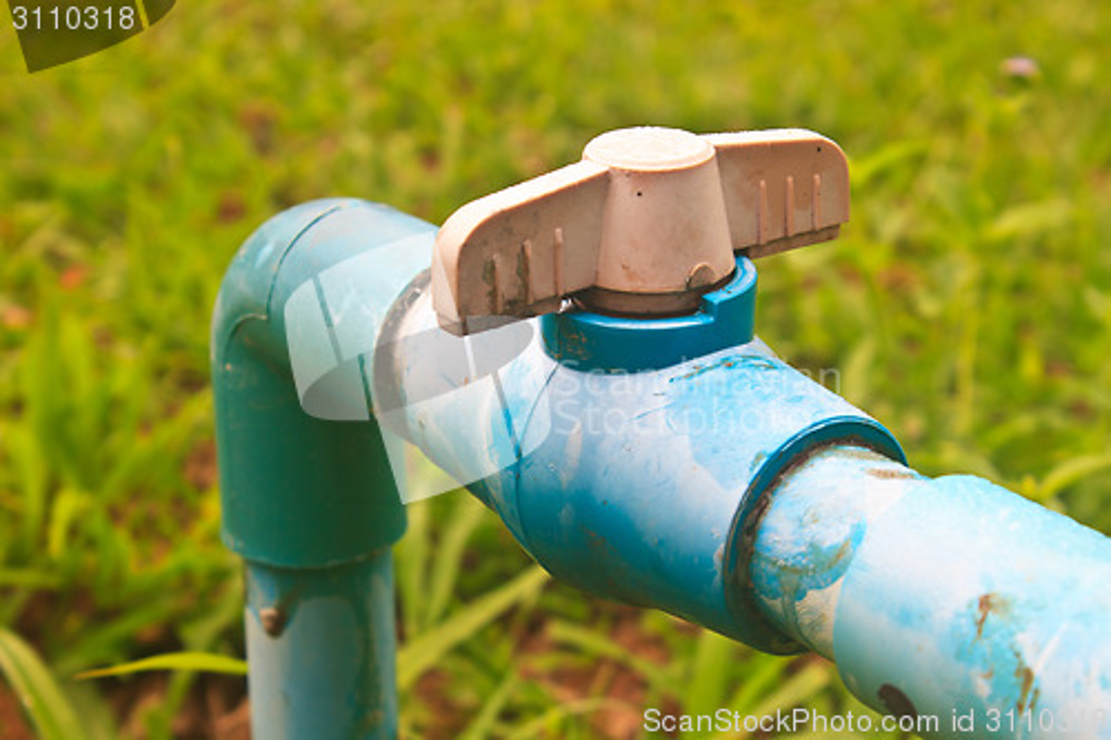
Please report the distance between the lens and the tap lever handle. Use a full sentence. The camera sees the tap lever handle at a depth of 39.0 cm.
What is the distance between the camera and the spot at (621, 156)? Use a full sentence. The camera is separated from the spot at (621, 156) by 39.1 cm.
The spot at (292, 447) or the spot at (592, 392), farther from camera? Use a full sentence. Checking the spot at (292, 447) against the spot at (592, 392), the farther from the camera turns out to be the spot at (292, 447).
I'd like the distance from the camera to the spot at (678, 276). Use a full sentence. Seen from the camera, the spot at (678, 276) lies at a depth of 39.3 cm.
